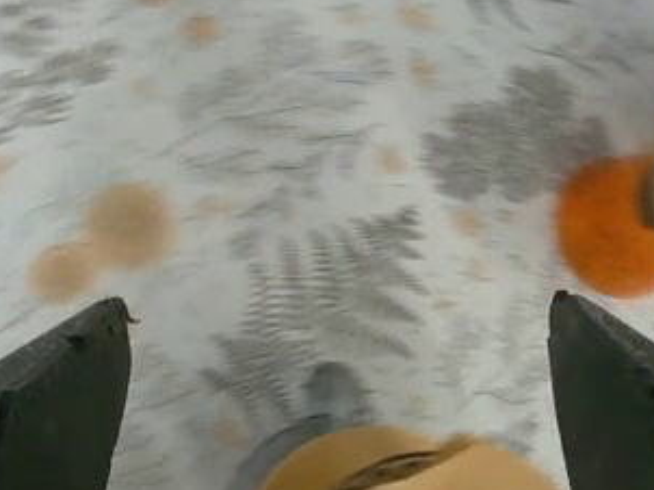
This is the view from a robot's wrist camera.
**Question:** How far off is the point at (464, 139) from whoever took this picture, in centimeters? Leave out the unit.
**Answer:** 51.5

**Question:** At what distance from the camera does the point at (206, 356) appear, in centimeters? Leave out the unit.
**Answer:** 45.7

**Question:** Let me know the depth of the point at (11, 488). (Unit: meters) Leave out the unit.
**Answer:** 0.099

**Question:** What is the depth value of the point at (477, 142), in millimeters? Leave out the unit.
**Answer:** 517

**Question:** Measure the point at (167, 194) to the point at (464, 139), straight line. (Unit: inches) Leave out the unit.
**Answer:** 7.2

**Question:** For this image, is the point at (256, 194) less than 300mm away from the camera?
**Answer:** No

